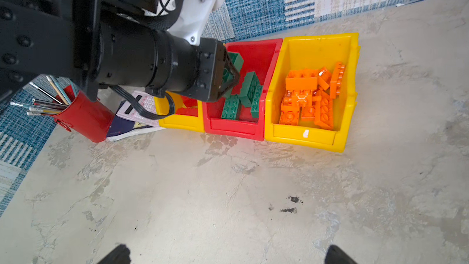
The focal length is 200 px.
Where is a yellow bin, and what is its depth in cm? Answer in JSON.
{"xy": [311, 52], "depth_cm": 36.0}
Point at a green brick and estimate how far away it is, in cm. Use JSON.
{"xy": [231, 107], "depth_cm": 39.5}
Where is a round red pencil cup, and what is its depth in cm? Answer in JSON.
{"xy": [86, 116], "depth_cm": 47.9}
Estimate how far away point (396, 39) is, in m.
0.38
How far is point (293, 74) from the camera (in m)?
0.34
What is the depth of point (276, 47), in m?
0.36
